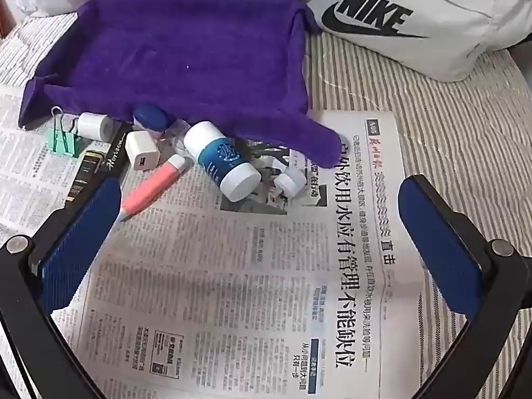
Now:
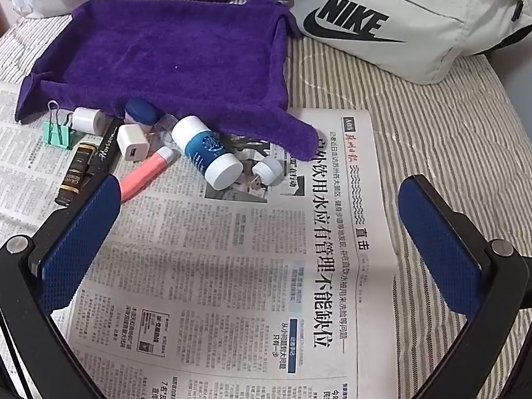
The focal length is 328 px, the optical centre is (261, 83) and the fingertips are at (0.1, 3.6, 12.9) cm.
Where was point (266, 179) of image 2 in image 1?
[289, 192]
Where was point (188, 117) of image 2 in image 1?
[201, 122]
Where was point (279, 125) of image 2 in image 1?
[299, 130]
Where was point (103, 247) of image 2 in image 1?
[111, 263]
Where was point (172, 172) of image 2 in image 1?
[184, 182]
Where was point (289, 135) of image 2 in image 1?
[309, 140]
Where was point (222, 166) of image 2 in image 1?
[239, 177]
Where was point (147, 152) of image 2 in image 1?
[158, 161]
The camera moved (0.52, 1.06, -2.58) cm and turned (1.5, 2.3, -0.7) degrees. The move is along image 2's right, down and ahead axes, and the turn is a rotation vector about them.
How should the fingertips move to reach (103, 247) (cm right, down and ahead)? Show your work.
In image 1: (111, 263)
Lens distortion: too large to triangulate
Depth ≈ 24.4 cm
Right of the camera ≈ -14.3 cm
Down from the camera ≈ 14.9 cm
Offset = (right, down, depth) − fingertips = (-14.3, 14.9, 24.4) − (0.1, 3.6, 12.9) = (-14.4, 11.3, 11.5) cm
Is that point where the fingertips would close? no
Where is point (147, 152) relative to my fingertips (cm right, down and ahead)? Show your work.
In image 1: (158, 161)
Lens distortion: small
Without the rotation = (158, 161) rotated by (-1.5, -2.3, 0.7) degrees = (142, 170)
Parallax in y = 170 − 152 = 18 px
Pixels from centre = 170 − 83 = 87 px
Depth = (focal length × move down − pixels from centre × move ahead) ÷ parallax = (328 × 1.06 − 87 × (-2.58)) ÷ 18 = (347.68 − (-224.46)) ÷ 18 = 572.14 ÷ 18 = 31.8 cm
Right of the camera ≈ -11.7 cm
Down from the camera ≈ 7.1 cm
Offset = (right, down, depth) − fingertips = (-11.7, 7.1, 31.8) − (0.1, 3.6, 12.9) = (-11.8, 3.5, 18.9) cm
Is that point where the fingertips would close? no
